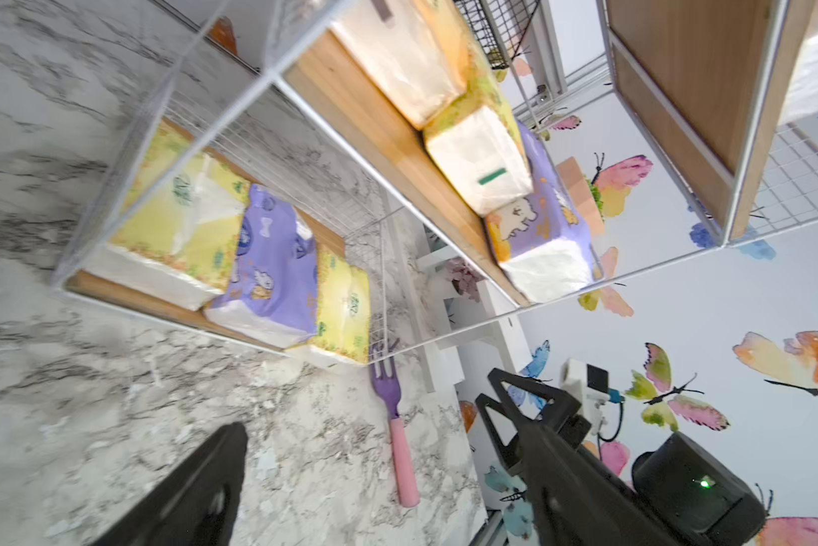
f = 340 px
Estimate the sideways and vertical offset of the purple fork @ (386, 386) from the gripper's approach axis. right by 0.6 cm, down by 31.5 cm
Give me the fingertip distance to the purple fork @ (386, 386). 44.1 cm
